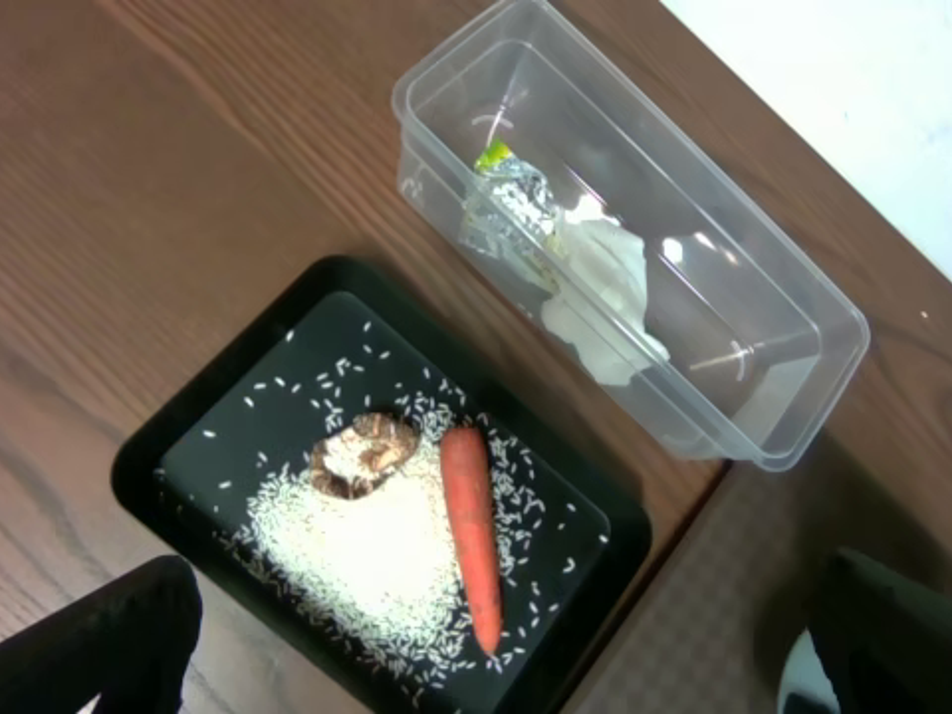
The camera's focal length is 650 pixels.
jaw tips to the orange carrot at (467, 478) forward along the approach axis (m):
0.246
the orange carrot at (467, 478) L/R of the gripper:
left
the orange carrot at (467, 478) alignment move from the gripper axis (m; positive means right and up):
(-0.023, -0.164)
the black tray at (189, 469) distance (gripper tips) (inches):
13.1
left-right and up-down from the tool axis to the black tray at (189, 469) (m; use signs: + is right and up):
(-0.182, -0.149)
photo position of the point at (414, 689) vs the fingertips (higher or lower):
lower
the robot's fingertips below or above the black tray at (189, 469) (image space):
below
